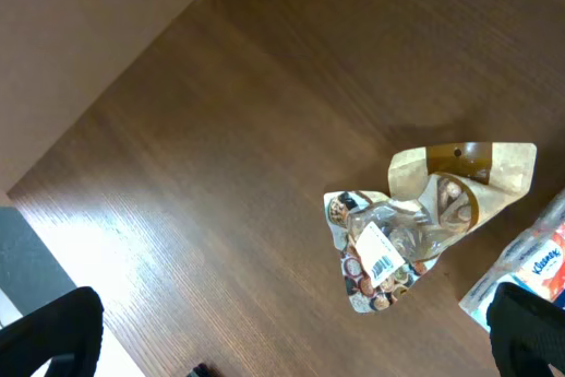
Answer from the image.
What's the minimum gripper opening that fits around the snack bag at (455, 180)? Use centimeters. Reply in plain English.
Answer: Best guess: 10.6 cm.
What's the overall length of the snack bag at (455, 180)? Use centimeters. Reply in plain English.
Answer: Roughly 20.4 cm at its longest.
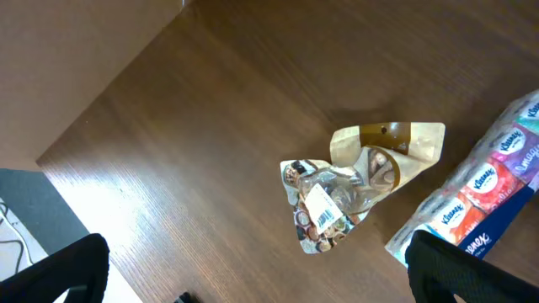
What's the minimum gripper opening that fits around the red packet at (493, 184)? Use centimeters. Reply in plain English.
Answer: Best guess: 5.5 cm.
